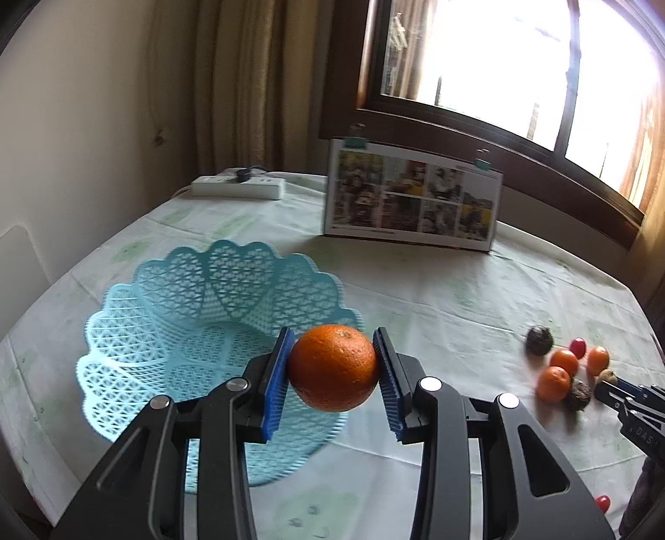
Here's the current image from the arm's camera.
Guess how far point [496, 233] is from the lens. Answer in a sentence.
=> Point [496, 233] sits about 0.455m away.
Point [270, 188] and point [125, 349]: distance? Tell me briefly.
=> About 0.374m, straight-line.
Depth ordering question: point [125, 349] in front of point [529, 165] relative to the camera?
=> Yes
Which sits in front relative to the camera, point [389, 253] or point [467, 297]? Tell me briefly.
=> point [467, 297]
